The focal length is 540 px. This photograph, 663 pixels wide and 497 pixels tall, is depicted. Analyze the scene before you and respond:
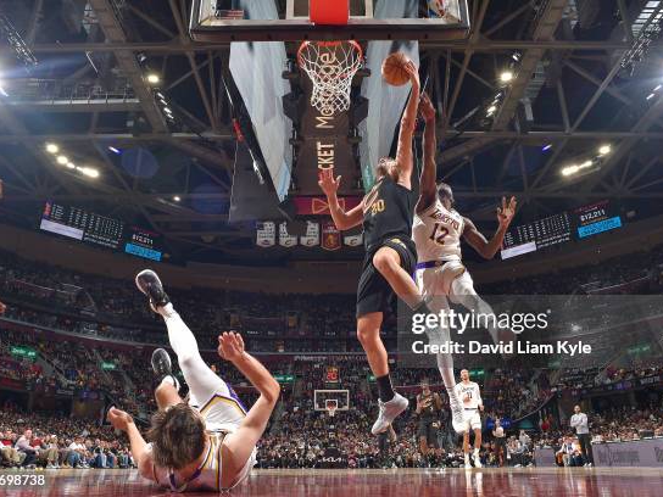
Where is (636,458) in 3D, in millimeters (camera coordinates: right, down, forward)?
(7268, 5005, 12977)

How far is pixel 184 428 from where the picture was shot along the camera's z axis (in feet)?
8.43

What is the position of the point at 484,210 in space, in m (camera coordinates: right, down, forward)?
(7.13, -1.79, 25.39)

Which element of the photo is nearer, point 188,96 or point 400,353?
point 188,96

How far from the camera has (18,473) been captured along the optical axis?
811 cm

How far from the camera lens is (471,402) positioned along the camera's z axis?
825 centimetres

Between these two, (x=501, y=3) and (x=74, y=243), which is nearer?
(x=501, y=3)

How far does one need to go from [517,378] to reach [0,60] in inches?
982

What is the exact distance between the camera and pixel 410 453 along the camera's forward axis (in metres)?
20.5

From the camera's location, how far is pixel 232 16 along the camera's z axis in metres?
5.20

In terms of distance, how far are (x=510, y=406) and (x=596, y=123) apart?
1315 centimetres

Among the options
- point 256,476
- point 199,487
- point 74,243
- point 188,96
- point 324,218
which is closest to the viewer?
point 199,487

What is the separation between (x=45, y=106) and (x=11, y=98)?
1.40 metres

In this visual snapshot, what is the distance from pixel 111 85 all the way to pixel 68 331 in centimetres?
1609

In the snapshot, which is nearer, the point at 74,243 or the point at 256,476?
the point at 256,476

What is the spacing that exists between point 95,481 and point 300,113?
1038 cm

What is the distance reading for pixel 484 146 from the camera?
64.1ft

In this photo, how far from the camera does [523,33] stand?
14.8 meters

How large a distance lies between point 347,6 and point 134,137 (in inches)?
572

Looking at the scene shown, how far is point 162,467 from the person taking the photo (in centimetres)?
269

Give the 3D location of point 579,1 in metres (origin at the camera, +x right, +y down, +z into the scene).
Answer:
(6.65, -6.62, 14.62)

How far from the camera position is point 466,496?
9.77ft

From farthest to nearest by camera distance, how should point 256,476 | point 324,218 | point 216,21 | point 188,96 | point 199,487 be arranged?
1. point 188,96
2. point 324,218
3. point 256,476
4. point 216,21
5. point 199,487
